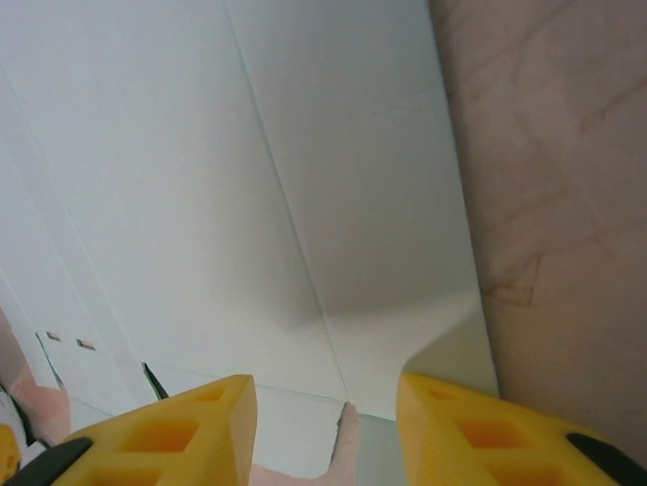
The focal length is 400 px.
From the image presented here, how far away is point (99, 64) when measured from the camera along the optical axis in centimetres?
11.8

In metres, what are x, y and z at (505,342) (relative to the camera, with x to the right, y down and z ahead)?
(0.036, 0.019, 0.077)

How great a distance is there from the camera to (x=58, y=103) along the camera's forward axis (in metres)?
0.138

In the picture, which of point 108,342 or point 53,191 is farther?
point 108,342

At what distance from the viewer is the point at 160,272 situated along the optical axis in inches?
5.70

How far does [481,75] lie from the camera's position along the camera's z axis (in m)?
0.063

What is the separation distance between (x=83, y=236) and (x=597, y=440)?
181 mm

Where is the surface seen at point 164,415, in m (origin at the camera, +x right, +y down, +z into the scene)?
(-0.028, 0.031, 0.071)

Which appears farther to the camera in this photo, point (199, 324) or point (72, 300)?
point (72, 300)

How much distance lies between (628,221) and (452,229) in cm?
2.7

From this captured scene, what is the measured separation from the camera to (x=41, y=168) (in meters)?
0.164

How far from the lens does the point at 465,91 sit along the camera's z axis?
65 millimetres

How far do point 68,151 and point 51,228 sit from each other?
0.055m

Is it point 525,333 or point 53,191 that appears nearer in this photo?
point 525,333

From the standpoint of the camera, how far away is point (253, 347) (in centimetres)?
12.9

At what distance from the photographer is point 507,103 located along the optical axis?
6.2 cm
